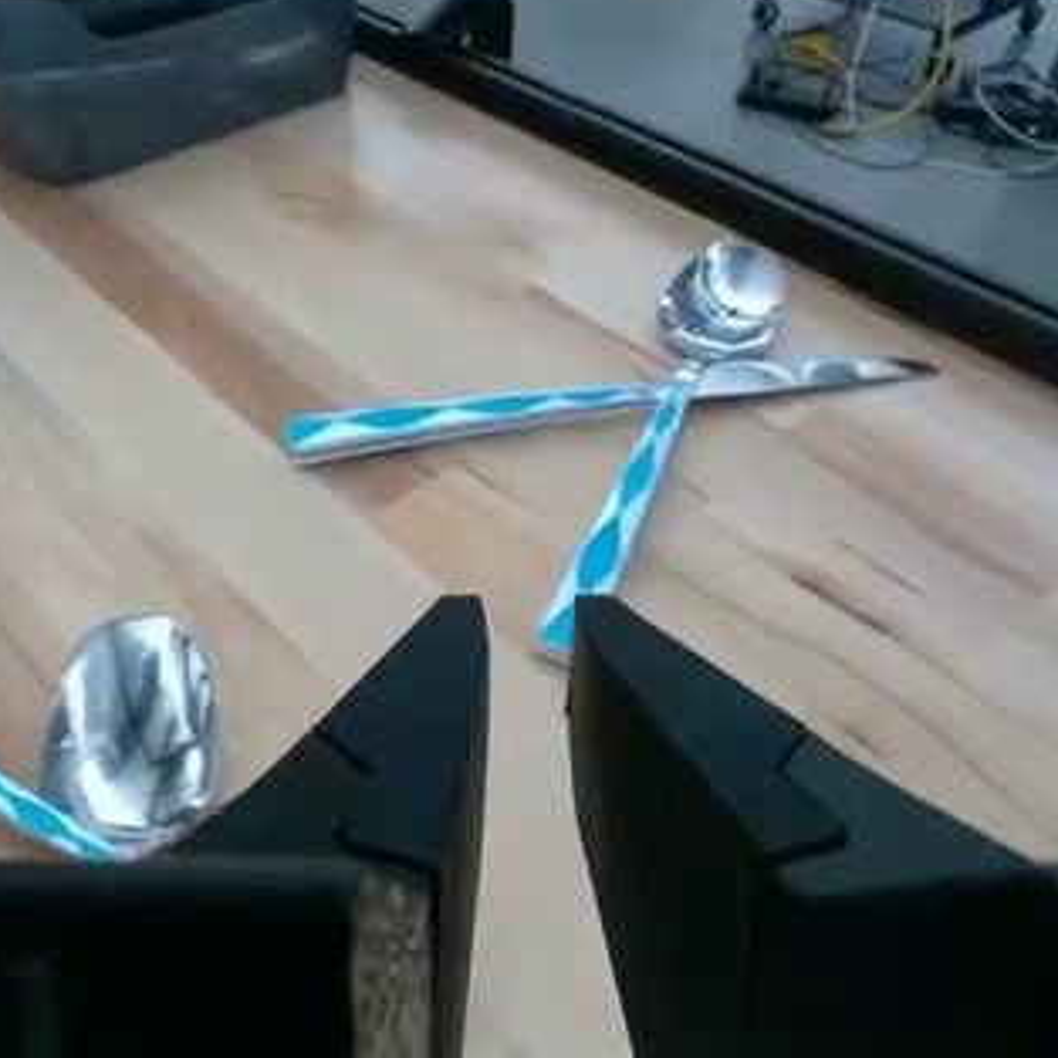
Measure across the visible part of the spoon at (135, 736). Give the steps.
Real span ~ 3.8 cm
Edges: (49, 736), (218, 736)
Apparent span = 218 - 49 = 169 px
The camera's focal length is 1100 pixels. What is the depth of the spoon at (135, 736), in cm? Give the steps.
Distance from the camera = focal length * real span / apparent span = 1100 * 3.8 / 169 = 24.7 cm
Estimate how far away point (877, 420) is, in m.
0.363
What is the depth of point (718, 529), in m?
0.322
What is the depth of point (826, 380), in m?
0.376
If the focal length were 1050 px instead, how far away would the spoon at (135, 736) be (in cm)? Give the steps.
Distance from the camera = focal length * real span / apparent span = 1050 * 3.8 / 169 = 23.6 cm
